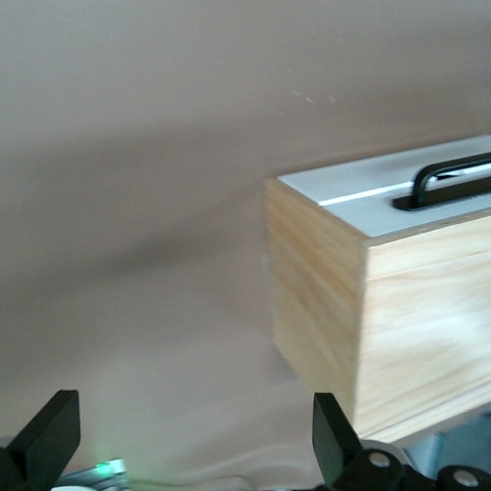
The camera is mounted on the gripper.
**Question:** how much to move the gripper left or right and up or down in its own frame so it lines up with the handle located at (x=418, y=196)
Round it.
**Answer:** 0.19 m right, 0.09 m up

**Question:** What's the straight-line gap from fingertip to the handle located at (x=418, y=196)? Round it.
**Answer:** about 0.29 m

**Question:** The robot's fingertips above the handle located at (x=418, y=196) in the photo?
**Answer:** no

